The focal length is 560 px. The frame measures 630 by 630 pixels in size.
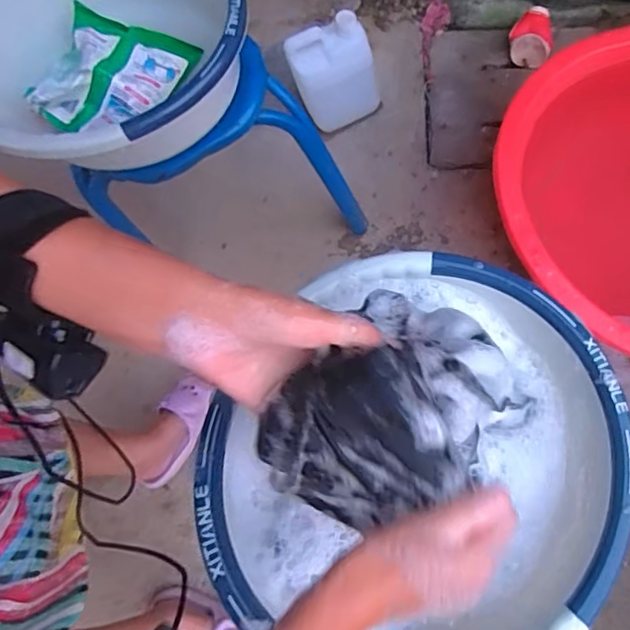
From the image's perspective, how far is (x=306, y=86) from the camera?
1.106m

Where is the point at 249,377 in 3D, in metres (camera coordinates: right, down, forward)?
(-0.032, 0.036, 0.352)

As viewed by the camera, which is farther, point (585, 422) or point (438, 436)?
point (585, 422)

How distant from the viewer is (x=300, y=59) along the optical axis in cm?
105.3

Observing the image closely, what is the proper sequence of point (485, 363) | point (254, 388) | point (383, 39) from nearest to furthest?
point (254, 388), point (485, 363), point (383, 39)

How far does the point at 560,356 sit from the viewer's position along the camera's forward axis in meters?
0.502

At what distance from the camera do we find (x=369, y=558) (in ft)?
1.075

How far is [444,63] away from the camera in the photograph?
1.253 m

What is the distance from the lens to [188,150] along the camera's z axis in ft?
2.489

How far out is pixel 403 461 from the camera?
33.5 cm

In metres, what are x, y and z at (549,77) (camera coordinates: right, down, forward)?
(0.406, -0.411, 0.875)

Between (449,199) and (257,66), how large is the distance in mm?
505

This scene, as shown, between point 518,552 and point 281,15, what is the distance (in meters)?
1.295

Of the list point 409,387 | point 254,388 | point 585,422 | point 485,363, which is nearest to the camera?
point 409,387

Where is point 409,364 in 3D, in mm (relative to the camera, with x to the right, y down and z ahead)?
(58, 28, 324)

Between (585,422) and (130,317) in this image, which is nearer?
(130,317)

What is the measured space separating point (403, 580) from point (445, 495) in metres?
0.050

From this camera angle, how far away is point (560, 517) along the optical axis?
0.480 m

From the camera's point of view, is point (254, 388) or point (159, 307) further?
point (254, 388)

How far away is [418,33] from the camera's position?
1249 millimetres

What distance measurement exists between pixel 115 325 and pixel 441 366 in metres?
0.191

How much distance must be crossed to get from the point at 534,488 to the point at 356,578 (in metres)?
0.251

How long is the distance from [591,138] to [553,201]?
5.72 inches
